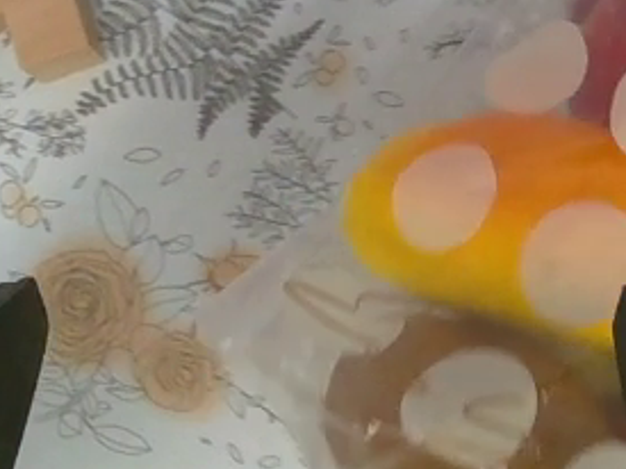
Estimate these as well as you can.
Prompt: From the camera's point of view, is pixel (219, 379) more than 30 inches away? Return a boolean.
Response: False

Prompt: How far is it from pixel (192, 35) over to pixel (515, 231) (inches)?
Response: 6.6 inches

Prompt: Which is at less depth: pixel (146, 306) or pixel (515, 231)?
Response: Pixel (515, 231)

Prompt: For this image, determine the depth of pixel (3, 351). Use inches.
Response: 5.2 inches

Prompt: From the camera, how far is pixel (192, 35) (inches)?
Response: 14.0 inches

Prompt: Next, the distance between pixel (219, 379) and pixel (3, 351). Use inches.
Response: 8.5 inches

